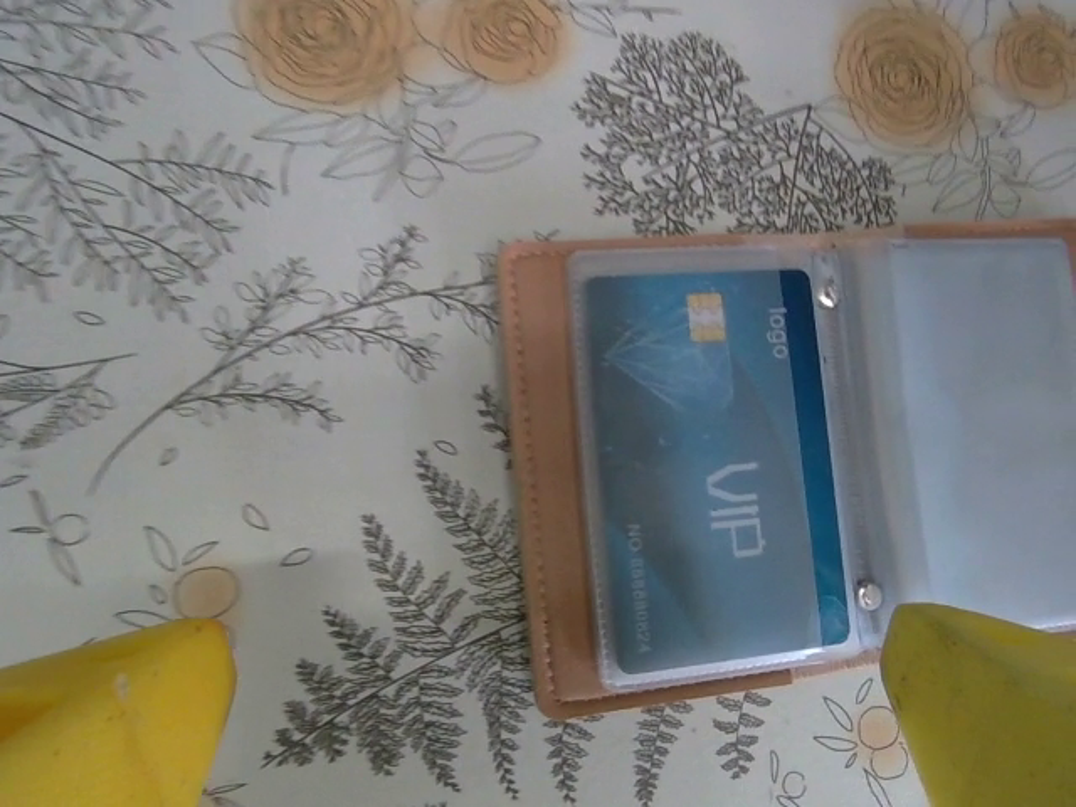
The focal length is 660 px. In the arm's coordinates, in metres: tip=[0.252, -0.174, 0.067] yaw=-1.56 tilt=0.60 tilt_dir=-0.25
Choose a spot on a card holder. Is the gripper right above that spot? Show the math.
Card holder: pixel (880, 374)
Going straight down, the gripper lands at: (513, 589)
Offset right in the image: about 0.089 m
Offset up in the image: about 0.048 m
Image right, in the arm's axes = (cos(yaw), sin(yaw)) = (cos(-1.56), sin(-1.56)) = (0.011, -1.000)
Image up, in the arm's axes = (-sin(yaw), cos(yaw)) = (1.000, 0.011)
Move = offset right * image right + offset up * image up = 0.089 * (0.011, -1.000) + 0.048 * (1.000, 0.011) = (0.049, -0.088) m
New position = tip + move = (0.252, -0.174) + (0.049, -0.088) = (0.301, -0.262) m
Length of the move = sqrt(0.049^2 + (-0.088)^2) = 0.101 m
Lined up (within 0.02 m)? 0.101 >= 0.02, so no
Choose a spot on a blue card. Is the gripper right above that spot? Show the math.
Blue card: pixel (718, 559)
Going straight down, the gripper lands at: (513, 589)
Offset right in the image: about 0.044 m
Offset up in the image: about 0.007 m
Image right, in the arm's axes = (cos(yaw), sin(yaw)) = (cos(-1.56), sin(-1.56)) = (0.011, -1.000)
Image up, in the arm's axes = (-sin(yaw), cos(yaw)) = (1.000, 0.011)
Move = offset right * image right + offset up * image up = 0.044 * (0.011, -1.000) + 0.007 * (1.000, 0.011) = (0.007, -0.044) m
New position = tip + move = (0.252, -0.174) + (0.007, -0.044) = (0.259, -0.218) m
Length of the move = sqrt(0.007^2 + (-0.044)^2) = 0.045 m
Lined up (within 0.02 m)? 0.045 >= 0.02, so no
